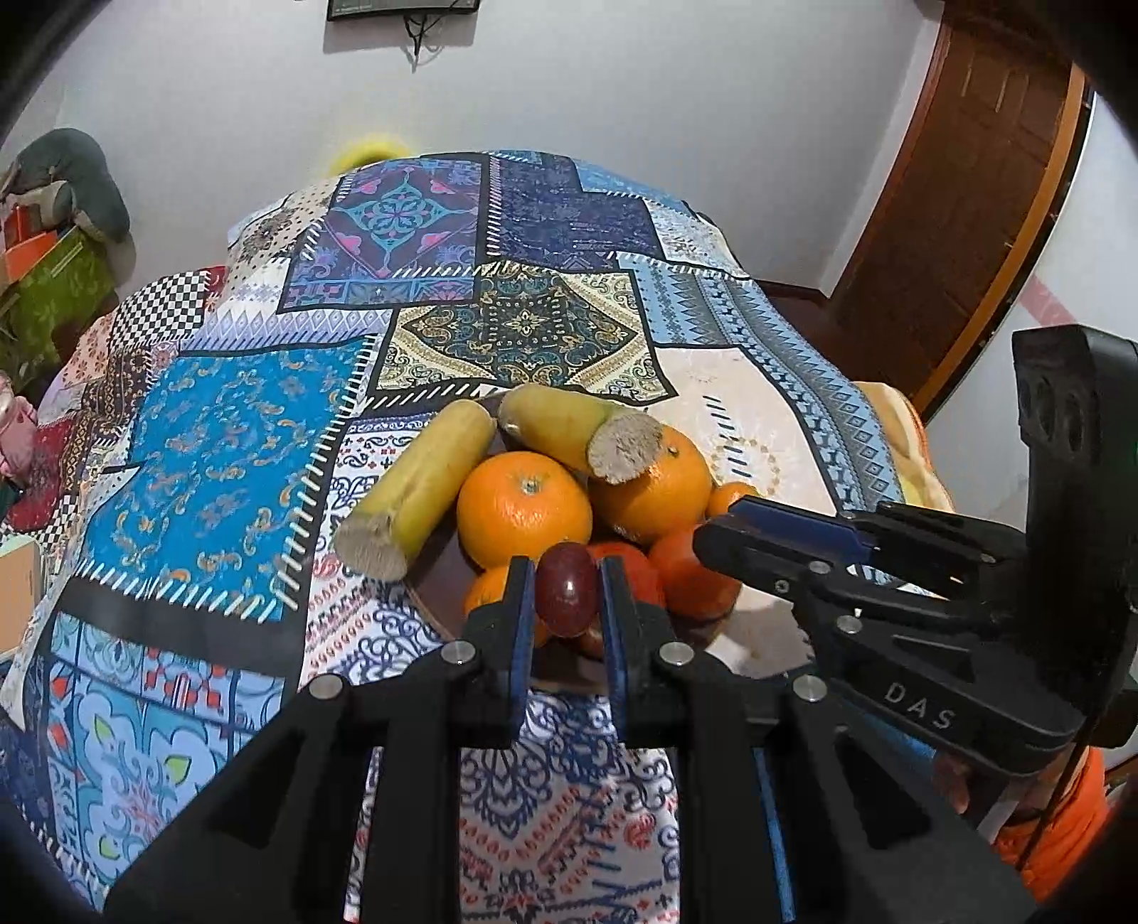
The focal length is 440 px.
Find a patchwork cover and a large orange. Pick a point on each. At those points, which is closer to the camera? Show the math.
Patchwork cover: pixel (222, 418), depth ≈ 24.4 cm
Large orange: pixel (519, 505), depth ≈ 18.4 cm
Depths: 18.4 < 24.4
Closer to the camera: large orange
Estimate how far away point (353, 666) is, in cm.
16.3
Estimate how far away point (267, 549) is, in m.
0.186
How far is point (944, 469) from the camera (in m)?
0.947
